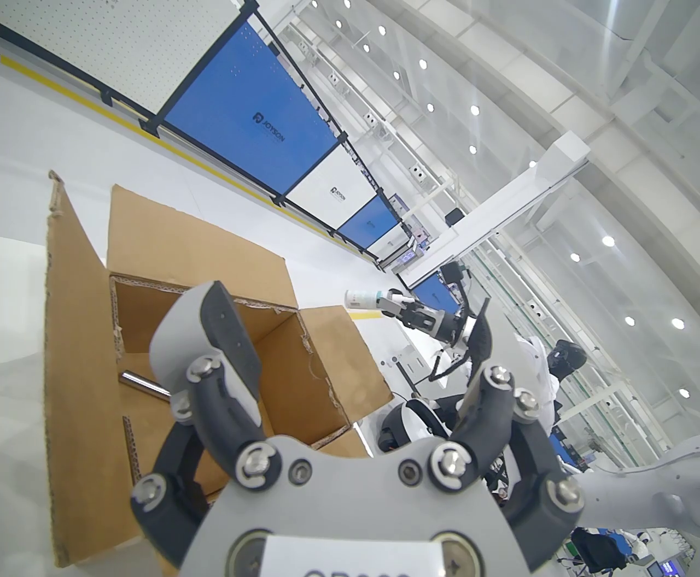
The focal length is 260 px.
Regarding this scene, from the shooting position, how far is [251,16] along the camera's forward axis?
1.658 meters

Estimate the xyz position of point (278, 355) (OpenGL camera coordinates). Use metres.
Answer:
(-0.153, -0.133, -0.509)

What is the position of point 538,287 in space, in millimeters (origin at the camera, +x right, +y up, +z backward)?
(4930, 29, -6981)

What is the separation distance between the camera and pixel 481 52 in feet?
16.769

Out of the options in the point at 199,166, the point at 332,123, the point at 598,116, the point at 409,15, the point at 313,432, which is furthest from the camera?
the point at 409,15

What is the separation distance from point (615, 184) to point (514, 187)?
1.936 metres

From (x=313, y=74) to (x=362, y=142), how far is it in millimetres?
2037

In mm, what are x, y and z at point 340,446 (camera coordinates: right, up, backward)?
(-24, -228, -372)

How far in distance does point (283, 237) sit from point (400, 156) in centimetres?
540.3

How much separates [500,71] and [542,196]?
8.889 ft

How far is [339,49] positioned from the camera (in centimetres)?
661.9

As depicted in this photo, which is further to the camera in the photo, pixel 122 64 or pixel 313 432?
pixel 122 64

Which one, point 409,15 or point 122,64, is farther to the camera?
point 409,15

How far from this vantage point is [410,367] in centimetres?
312.5

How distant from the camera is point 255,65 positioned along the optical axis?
6.337ft

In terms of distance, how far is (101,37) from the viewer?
1.326 metres

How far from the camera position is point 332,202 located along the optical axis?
382.5 cm

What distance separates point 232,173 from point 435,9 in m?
6.413

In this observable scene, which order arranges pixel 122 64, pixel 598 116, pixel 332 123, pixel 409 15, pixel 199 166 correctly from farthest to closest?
1. pixel 409 15
2. pixel 598 116
3. pixel 332 123
4. pixel 199 166
5. pixel 122 64

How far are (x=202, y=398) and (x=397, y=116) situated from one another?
27.988 ft

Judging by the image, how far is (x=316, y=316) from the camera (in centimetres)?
54.5

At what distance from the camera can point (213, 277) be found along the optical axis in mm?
363

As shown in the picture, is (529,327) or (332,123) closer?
(332,123)
